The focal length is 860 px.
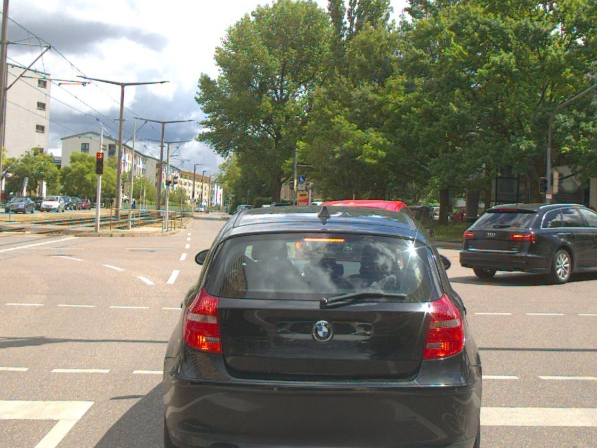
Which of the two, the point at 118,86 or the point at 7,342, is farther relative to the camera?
the point at 118,86

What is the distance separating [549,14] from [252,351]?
41.8 meters

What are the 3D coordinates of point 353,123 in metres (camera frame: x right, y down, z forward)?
(2.86, -5.04, 45.14)

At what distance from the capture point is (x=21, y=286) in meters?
13.6

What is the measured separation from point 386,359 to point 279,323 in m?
0.55

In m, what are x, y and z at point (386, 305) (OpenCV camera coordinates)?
(0.42, 0.37, 4.19)

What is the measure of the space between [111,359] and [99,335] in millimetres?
1423

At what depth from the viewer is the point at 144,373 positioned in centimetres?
739

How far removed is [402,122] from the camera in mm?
44476

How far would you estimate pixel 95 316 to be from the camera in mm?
10574

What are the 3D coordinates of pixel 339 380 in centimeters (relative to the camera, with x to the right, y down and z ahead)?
(19, 71, 411)

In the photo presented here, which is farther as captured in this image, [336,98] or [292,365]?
[336,98]

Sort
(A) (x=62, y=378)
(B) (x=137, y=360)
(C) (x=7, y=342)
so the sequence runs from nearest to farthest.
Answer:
(A) (x=62, y=378) → (B) (x=137, y=360) → (C) (x=7, y=342)

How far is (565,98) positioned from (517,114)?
2.04 m

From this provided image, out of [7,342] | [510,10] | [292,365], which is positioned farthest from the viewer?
[510,10]

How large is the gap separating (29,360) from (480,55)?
38.7m

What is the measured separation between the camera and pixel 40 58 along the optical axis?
32859mm

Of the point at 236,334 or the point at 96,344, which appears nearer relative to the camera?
the point at 236,334

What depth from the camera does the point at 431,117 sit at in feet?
150

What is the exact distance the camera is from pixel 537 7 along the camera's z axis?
4514 cm

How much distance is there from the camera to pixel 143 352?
835 centimetres

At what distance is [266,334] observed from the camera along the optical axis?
422 centimetres

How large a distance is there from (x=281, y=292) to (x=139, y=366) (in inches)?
140
